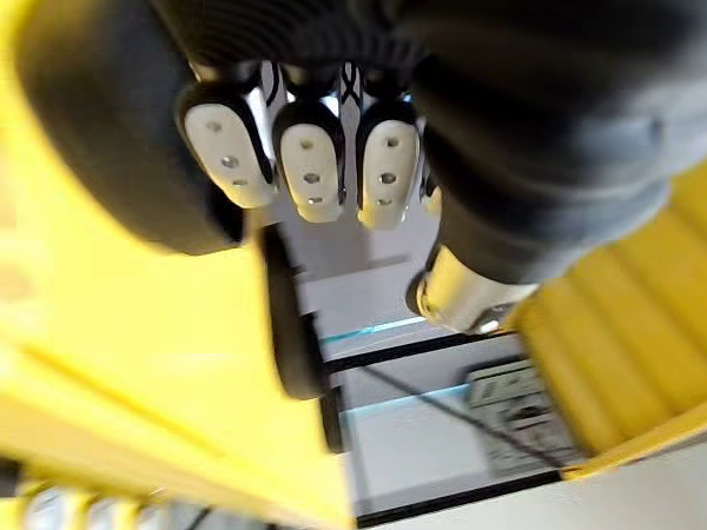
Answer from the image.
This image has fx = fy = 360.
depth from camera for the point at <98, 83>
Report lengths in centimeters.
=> It's 15.1 cm away.
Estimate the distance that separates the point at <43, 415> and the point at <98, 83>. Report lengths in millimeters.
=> Around 132 mm.
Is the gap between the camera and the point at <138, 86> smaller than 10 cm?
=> no
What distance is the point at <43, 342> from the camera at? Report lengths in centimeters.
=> The point at <43, 342> sits about 14.2 cm away.
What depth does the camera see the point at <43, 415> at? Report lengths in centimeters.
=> Maybe 12.9 cm.
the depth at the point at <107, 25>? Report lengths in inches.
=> The point at <107, 25> sits about 6.0 in away.
